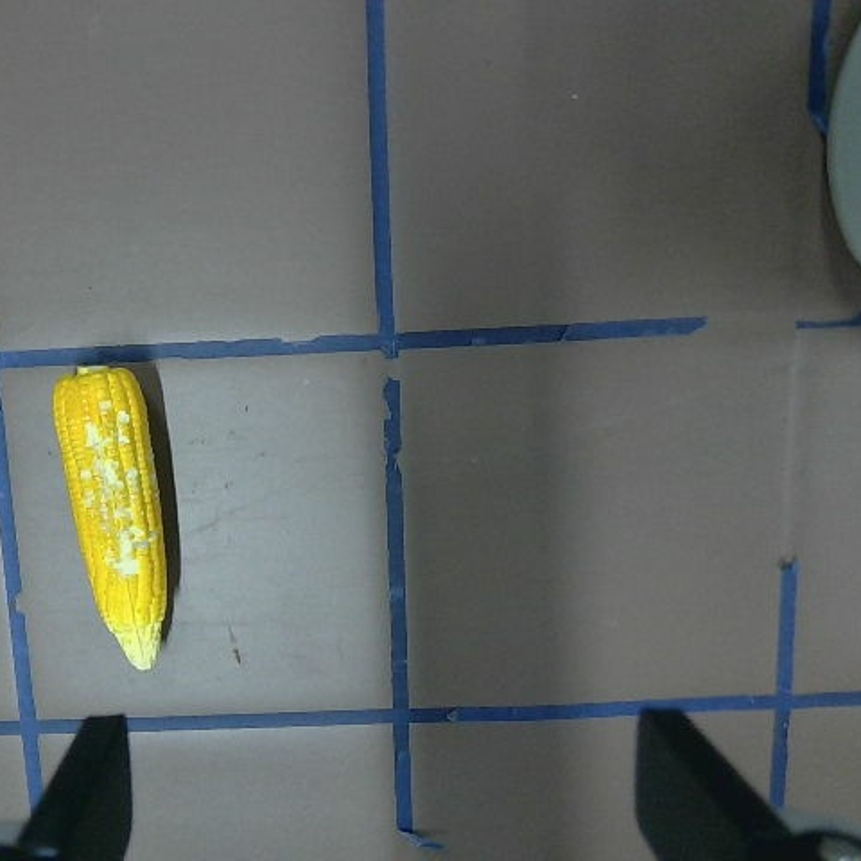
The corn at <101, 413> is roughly 4.6 centimeters across.
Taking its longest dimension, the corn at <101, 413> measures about 18.0 centimeters.
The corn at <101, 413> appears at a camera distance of 45.1 centimeters.
